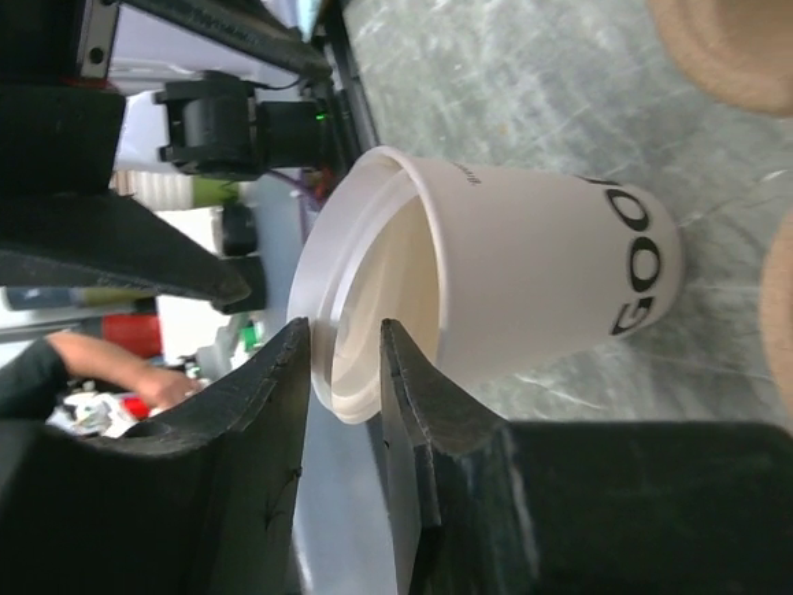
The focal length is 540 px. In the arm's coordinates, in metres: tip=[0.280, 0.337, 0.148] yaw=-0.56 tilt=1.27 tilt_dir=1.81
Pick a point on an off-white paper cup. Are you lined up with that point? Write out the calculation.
Off-white paper cup: at (547, 281)
Going straight down, the gripper lands at: (652, 295)
Error right in the picture ≈ 0.014 m (as if seen from straight overhead; perspective puts the point's pixel left of the landing spot)
Error up in the picture ≈ 0.012 m
Picture right, in the arm's axes = (cos(yaw), sin(yaw)) = (cos(-0.56), sin(-0.56)) = (0.847, -0.531)
Picture up, in the arm's axes = (-sin(yaw), cos(yaw)) = (0.531, 0.847)
Move = error right · picture right + error up · picture up = 0.014 · (0.847, -0.531) + 0.012 · (0.531, 0.847) = (0.018, 0.003) m
Target = tip + move = (0.280, 0.337) + (0.018, 0.003) = (0.298, 0.340) m
Distance to move = √(0.018² + 0.003²) = 0.018 m
Lined up (within 0.02 m)? 0.018 < 0.02, so yes
